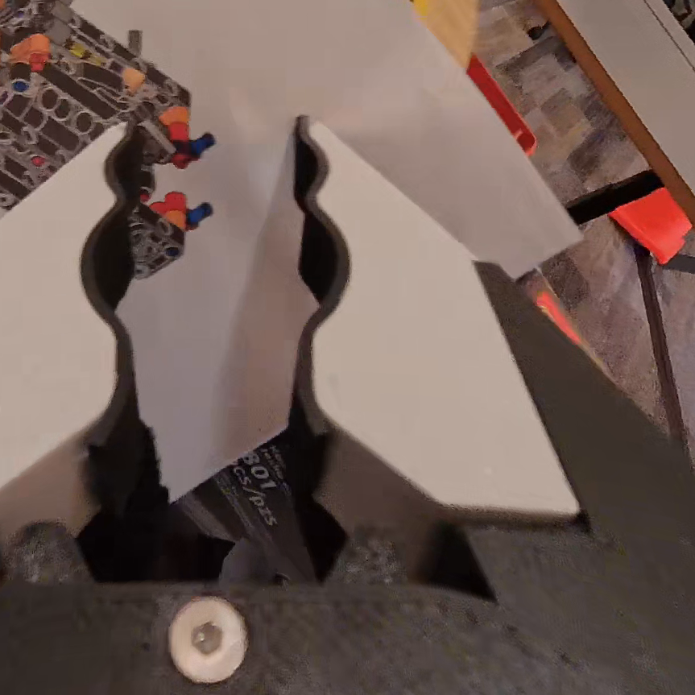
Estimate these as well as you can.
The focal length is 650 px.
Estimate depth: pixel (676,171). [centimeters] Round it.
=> Roughly 129 cm.
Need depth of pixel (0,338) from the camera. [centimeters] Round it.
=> I'd estimate 8 cm.
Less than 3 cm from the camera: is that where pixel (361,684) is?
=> no
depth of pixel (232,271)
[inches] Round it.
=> That's 6 in.
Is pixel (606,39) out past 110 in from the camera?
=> no
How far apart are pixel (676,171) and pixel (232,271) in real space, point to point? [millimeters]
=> That's roughly 1338 mm.
